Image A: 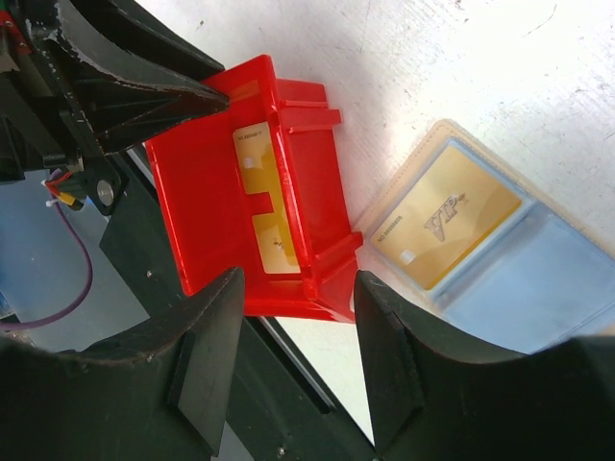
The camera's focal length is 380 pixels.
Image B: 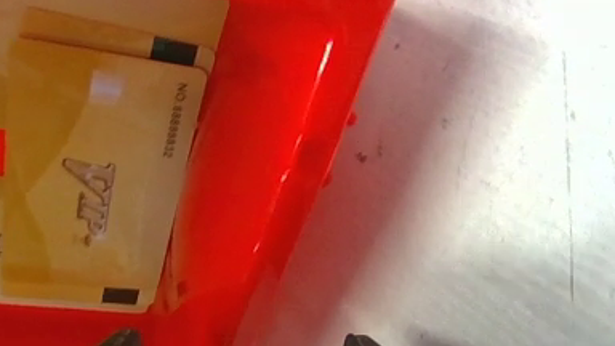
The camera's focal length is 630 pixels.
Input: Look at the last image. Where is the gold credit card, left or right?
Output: Left
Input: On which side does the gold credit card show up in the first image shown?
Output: Right
